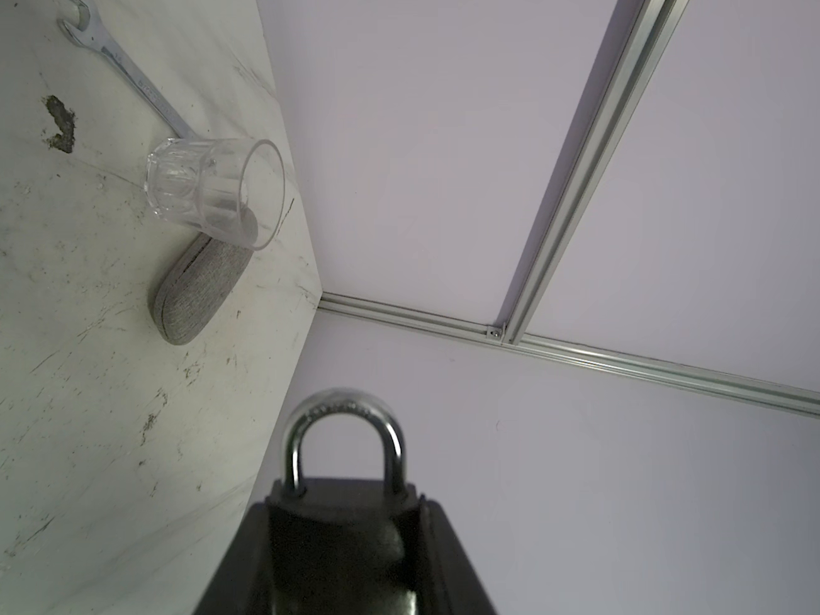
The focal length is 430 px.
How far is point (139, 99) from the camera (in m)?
0.321
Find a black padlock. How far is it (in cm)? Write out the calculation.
Pixel: (342, 525)
Edges: (269, 512), (418, 512)
Apparent span = 418 - 269 = 149 px
Real span ≈ 3.1 cm
Depth = focal length × real span / apparent span = 430 × 3.1 / 149 = 8.9 cm
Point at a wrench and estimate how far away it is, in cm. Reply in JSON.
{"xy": [87, 33], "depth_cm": 26.5}
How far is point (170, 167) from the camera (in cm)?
33.0
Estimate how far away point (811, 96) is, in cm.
38.9
